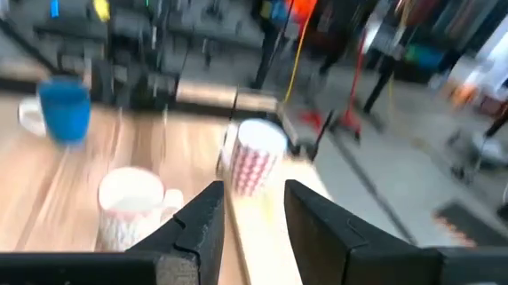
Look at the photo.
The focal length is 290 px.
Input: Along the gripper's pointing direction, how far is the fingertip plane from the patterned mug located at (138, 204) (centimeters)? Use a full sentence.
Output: The approach depth from the fingertips to the patterned mug located at (138, 204) is about 21.9 cm.
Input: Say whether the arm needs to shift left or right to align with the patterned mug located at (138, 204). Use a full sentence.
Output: Relative to the gripper, the patterned mug located at (138, 204) is on the left.
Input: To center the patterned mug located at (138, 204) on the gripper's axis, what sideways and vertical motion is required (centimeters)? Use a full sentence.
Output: It's 12.7 cm to the left and 14.5 cm down in the gripper's frame.
